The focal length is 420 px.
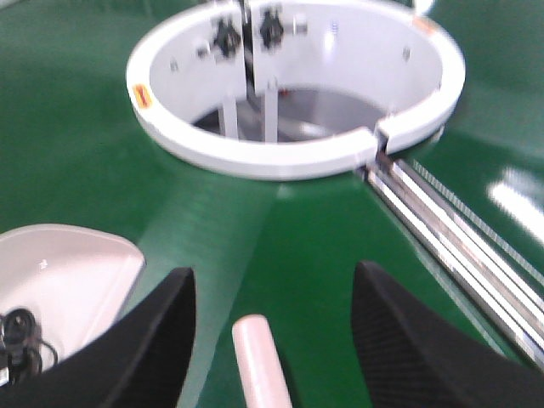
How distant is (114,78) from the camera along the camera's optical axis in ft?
2.783

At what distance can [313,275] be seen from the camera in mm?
531

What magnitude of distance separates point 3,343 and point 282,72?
89.0 centimetres

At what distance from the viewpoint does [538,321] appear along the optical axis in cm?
48.8

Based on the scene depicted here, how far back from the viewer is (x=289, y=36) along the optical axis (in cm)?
105.6

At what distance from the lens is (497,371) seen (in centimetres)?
6.7

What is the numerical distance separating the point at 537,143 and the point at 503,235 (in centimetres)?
24.0

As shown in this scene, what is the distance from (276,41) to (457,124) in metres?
0.504

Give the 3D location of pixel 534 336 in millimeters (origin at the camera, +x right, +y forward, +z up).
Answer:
(296, 475, -165)

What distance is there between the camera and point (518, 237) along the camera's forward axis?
22.77 inches

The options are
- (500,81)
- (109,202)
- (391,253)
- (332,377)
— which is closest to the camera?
(332,377)

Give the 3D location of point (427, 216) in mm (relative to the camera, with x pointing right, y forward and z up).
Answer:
(223, 602, -38)

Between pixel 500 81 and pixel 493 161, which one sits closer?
pixel 493 161

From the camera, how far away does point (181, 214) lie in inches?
23.63

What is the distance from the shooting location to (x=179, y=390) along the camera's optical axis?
3.94 inches

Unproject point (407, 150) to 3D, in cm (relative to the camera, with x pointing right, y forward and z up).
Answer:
(22.8, 70.6, 6.7)

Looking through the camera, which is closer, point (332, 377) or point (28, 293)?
point (332, 377)

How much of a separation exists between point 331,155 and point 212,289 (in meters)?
0.267

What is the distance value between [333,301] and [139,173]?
0.357m

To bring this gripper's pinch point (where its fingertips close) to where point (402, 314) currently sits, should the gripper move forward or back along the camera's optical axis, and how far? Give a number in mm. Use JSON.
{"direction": "back", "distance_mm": 34}

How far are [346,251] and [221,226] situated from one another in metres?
0.174

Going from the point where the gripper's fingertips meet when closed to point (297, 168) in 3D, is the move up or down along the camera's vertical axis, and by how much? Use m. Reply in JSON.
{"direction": "up", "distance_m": 0.062}

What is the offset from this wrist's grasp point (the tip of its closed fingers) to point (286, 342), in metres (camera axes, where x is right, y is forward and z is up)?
(0.016, 0.350, -0.142)

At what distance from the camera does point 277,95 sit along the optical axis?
110.9cm

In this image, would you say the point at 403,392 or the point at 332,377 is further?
the point at 332,377

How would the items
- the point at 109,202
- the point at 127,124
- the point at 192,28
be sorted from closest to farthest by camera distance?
the point at 109,202, the point at 127,124, the point at 192,28

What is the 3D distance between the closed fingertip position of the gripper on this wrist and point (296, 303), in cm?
39.8
